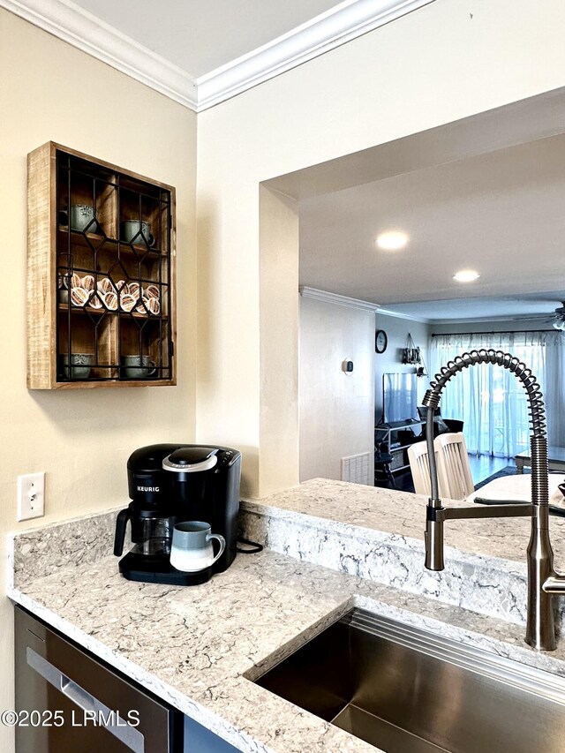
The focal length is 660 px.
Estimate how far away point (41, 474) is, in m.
1.428
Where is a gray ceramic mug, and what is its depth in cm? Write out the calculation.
Position in the image: (194, 546)
Edges: (177, 569), (209, 523)
Size in the image = √((209 − 177)² + (569 − 523)²) = 56 px
Real size ≈ 11.7 cm
Distance = focal length × real size ÷ size in the image = 660 × 11.7 ÷ 56 = 137.9 cm
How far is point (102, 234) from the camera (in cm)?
143.7
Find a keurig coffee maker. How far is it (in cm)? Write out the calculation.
Position in the image: (176, 502)
Edges: (135, 580), (211, 448)
Size in the image = √((211 − 135)² + (580 − 448)²) = 152 px
Real size ≈ 33.1 cm
Distance = focal length × real size ÷ size in the image = 660 × 33.1 ÷ 152 = 143.7 cm
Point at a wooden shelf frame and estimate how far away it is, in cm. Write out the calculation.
Position in the image: (97, 261)
Edges: (86, 155), (106, 387)
Size in the image = √((106 − 86)² + (387 − 155)²) = 233 px
Real size ≈ 51.4 cm
Distance = focal length × real size ÷ size in the image = 660 × 51.4 ÷ 233 = 145.6 cm
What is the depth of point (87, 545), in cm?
149.6
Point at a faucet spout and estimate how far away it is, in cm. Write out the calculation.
Position in the image: (537, 508)
Edges: (470, 352), (539, 649)
Size in the image = √((539 − 470)² + (649 − 352)²) = 305 px
Real size ≈ 51.7 cm
Distance = focal length × real size ÷ size in the image = 660 × 51.7 ÷ 305 = 111.9 cm
